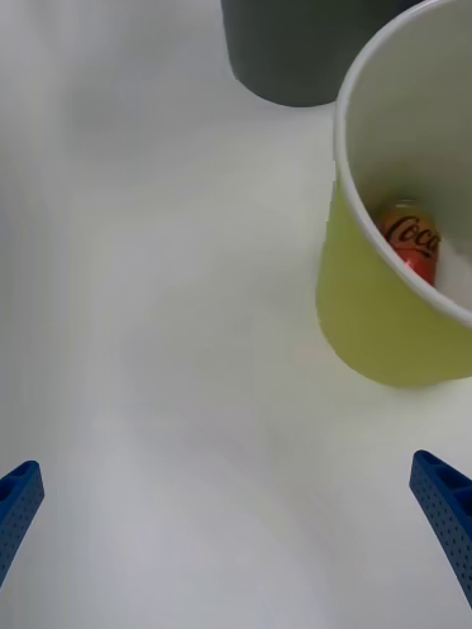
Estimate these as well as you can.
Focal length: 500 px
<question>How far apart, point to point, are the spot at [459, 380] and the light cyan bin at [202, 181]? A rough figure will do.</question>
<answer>No light cyan bin visible</answer>
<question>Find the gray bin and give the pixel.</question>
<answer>[310, 8]</answer>
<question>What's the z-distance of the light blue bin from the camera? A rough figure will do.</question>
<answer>Not in view</answer>
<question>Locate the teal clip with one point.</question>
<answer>Not visible</answer>
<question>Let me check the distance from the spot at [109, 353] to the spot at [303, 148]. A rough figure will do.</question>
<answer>28 centimeters</answer>
